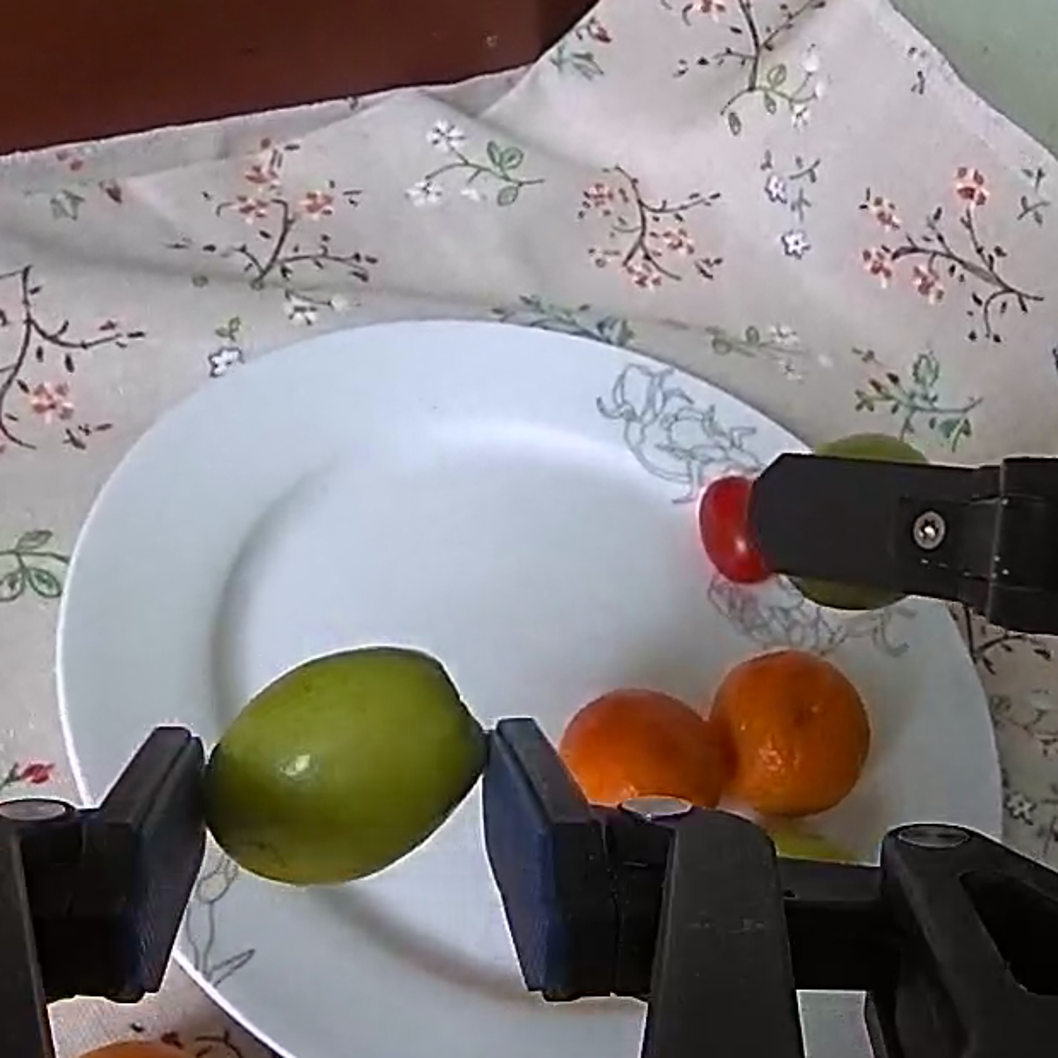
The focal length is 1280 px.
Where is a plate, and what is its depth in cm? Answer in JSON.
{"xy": [479, 496], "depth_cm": 29.8}
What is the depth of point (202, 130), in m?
0.369
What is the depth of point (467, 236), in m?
0.372
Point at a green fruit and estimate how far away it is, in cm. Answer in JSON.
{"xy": [364, 744], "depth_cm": 14.3}
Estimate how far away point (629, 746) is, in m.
0.226
